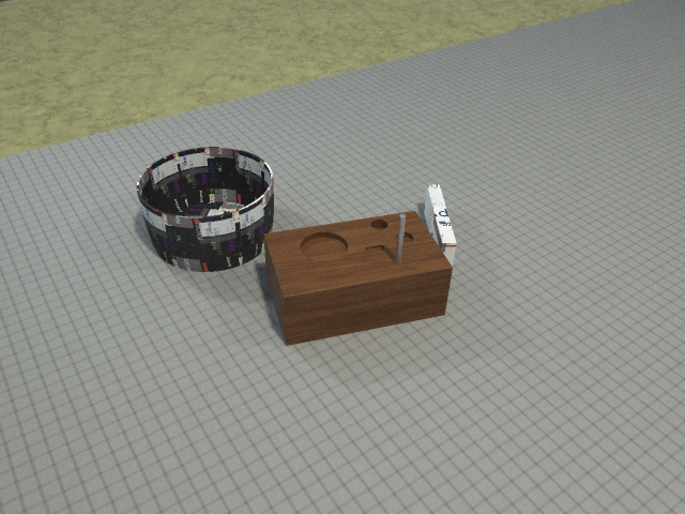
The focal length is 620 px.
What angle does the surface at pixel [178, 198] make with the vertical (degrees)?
7°

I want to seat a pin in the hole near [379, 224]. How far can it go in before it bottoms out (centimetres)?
1.0 cm

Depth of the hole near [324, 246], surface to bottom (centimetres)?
0.6 cm

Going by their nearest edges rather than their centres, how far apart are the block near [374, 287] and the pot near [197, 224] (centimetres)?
3.4 cm

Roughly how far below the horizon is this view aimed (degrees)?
39°

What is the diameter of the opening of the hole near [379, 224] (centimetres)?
1.8 cm

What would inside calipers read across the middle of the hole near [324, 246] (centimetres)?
4.7 cm

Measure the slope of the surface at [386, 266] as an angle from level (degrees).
0°

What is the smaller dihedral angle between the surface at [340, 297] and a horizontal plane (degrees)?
90°

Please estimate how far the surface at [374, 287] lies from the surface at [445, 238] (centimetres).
12.8 cm

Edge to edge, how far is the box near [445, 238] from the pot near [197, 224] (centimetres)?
18.0 cm

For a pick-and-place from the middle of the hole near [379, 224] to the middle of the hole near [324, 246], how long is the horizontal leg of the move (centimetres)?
6.8 cm

